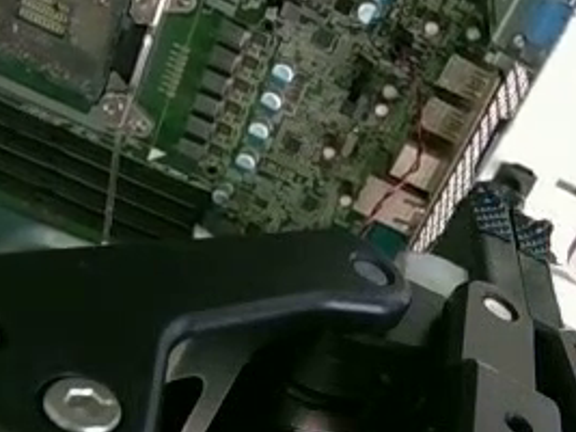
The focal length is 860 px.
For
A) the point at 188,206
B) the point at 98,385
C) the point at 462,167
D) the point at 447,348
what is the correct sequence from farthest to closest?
1. the point at 188,206
2. the point at 462,167
3. the point at 447,348
4. the point at 98,385

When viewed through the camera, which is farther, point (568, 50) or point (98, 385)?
point (568, 50)

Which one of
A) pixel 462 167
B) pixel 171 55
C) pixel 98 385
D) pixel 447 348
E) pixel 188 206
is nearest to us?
pixel 98 385

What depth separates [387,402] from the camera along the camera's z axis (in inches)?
4.30

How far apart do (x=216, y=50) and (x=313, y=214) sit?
79 mm

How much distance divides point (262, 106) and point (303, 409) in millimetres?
256

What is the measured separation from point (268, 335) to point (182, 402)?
0.012m

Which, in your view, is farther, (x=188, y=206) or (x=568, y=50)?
(x=188, y=206)

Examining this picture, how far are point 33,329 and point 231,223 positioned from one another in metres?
0.295

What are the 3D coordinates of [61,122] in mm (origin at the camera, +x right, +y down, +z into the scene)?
(-91, -37, 373)

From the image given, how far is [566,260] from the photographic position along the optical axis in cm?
38.1

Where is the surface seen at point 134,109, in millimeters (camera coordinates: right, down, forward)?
(-60, -42, 365)

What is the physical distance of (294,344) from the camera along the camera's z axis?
0.106 meters

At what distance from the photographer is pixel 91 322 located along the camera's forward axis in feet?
0.281

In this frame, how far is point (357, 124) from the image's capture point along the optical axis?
1.153ft

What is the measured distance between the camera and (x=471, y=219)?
0.498 ft

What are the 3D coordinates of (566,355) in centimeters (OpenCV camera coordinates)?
(3.9, 1.9, 11.4)

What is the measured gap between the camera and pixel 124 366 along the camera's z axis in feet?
0.267

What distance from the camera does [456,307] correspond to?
0.379 ft

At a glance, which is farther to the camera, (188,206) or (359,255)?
(188,206)

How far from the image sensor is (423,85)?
13.18 inches

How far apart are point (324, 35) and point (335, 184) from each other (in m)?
0.062

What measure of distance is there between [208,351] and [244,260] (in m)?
0.015
